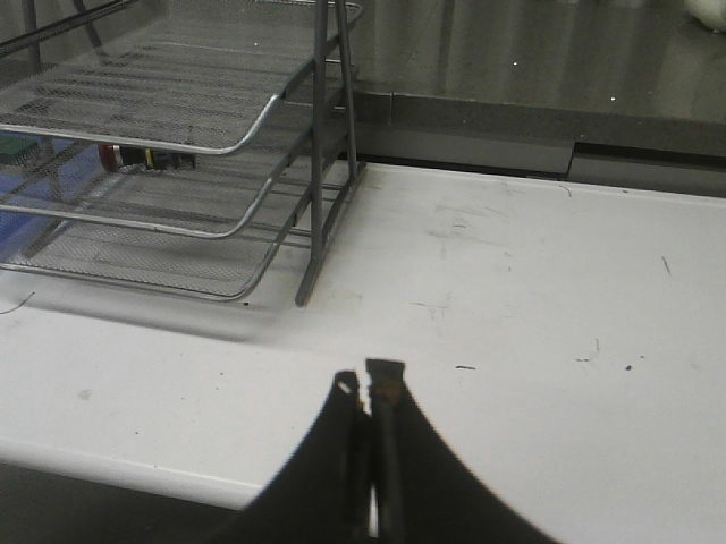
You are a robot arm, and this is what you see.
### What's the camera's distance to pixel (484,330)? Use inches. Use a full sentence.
In camera coordinates, pixel (484,330) has a depth of 19.0 in.

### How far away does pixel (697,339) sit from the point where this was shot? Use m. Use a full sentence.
In this image, the depth of pixel (697,339) is roughly 0.481 m.

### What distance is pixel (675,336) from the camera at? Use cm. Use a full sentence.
The camera sees pixel (675,336) at a depth of 48.5 cm.

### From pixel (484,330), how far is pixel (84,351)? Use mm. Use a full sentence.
In the real scene, pixel (484,330) and pixel (84,351) are separated by 330 mm, point to point.

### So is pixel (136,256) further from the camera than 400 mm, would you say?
Yep

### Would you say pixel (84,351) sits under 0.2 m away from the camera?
Nope

